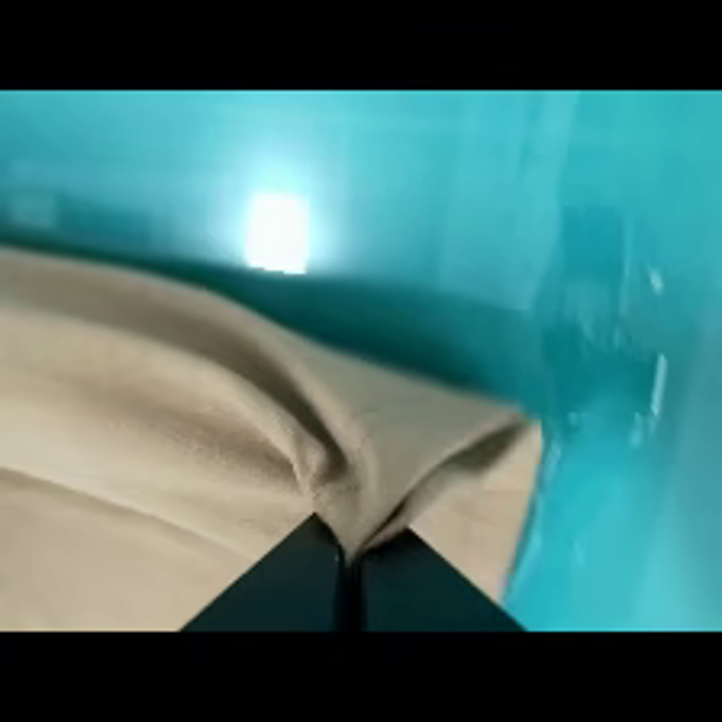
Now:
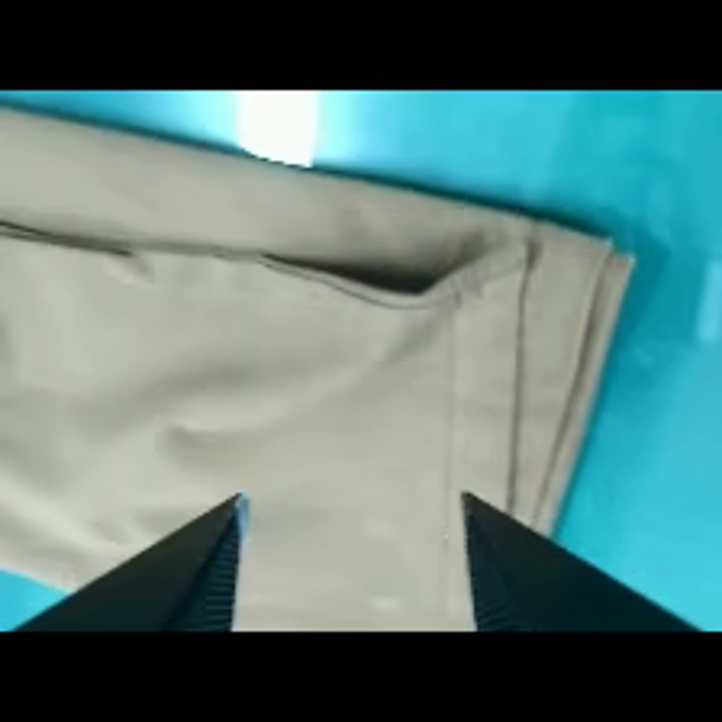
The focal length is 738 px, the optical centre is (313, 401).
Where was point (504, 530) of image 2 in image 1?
on the gripper
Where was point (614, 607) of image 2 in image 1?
on the gripper
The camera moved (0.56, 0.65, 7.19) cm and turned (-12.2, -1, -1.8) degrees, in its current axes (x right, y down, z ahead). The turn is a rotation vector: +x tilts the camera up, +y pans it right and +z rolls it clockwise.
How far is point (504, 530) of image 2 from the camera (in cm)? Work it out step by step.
Match in image 1: it moves with the camera, so can't triangulate
Estimated depth ≈ 14.1 cm
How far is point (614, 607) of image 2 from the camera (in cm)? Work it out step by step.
Match in image 1: it moves with the camera, so can't triangulate
Estimated depth ≈ 10.9 cm
